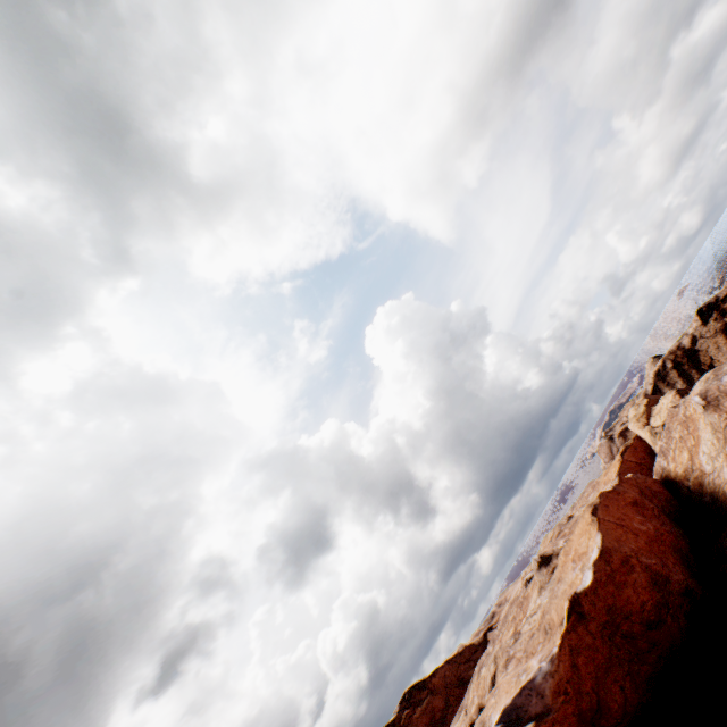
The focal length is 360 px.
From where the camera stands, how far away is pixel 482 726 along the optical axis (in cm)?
2392

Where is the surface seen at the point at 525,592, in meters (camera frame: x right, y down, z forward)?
(22.52, 31.84, 50.56)

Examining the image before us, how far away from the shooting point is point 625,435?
229 feet

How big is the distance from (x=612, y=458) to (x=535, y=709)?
64.5 m

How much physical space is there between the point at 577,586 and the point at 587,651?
3806 millimetres

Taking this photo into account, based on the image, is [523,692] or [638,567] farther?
[638,567]

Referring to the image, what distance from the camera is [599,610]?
25125mm

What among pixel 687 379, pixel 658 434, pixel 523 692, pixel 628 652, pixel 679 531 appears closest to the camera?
pixel 523 692

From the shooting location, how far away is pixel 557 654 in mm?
22984

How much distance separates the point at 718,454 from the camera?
3441cm

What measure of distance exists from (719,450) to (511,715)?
30.5 m

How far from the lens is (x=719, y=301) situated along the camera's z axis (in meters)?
57.0

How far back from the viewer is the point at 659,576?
89.1 ft

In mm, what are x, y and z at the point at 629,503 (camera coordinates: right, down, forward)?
(25145, 13242, 34312)

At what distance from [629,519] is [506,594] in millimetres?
58835

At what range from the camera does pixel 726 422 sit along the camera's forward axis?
33.0 m

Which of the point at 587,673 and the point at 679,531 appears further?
the point at 679,531

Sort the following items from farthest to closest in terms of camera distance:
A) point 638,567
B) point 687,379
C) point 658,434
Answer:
point 687,379, point 658,434, point 638,567

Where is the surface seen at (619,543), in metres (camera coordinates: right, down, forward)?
(19.81, 13.92, 28.11)

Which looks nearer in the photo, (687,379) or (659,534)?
(659,534)

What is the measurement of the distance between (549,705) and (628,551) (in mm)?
12654

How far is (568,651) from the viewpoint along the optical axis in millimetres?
23203

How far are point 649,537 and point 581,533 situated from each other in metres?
4.91
